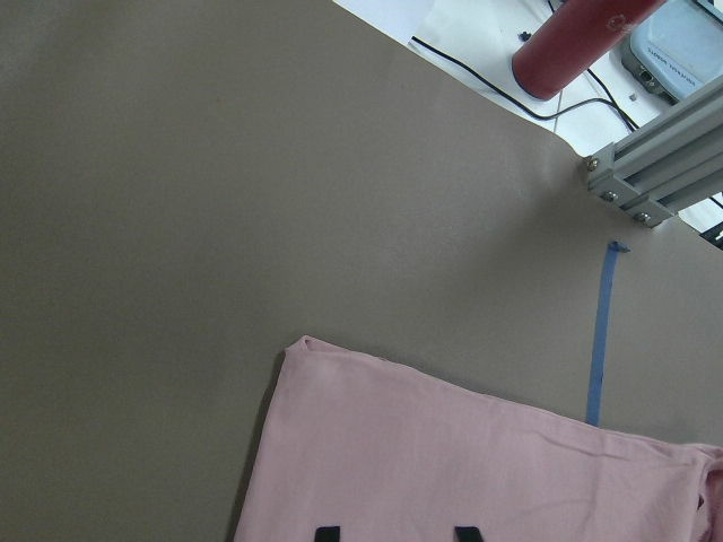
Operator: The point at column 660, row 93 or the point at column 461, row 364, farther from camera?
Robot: The point at column 660, row 93
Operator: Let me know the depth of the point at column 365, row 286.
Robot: 28.7 cm
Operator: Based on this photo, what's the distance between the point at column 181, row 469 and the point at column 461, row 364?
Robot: 15.5 cm
